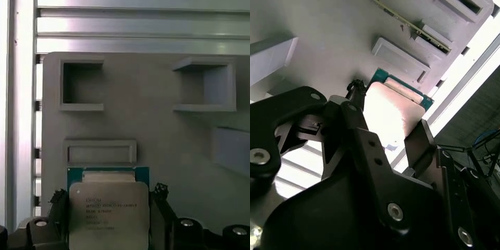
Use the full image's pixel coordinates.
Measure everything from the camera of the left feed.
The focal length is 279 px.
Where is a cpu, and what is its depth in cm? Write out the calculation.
Position in the image: (110, 208)
Endpoints: (68, 212), (149, 212)
Size in pixels = 149 - 68 = 81 px
True size ≈ 4.3 cm
Distance = focal length * true size / size in pixels = 279 * 4.3 / 81 = 14.8 cm
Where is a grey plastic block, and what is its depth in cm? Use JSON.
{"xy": [176, 149], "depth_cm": 23.1}
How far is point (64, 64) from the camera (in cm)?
19.5
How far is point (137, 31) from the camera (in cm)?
24.1
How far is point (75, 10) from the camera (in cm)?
24.1
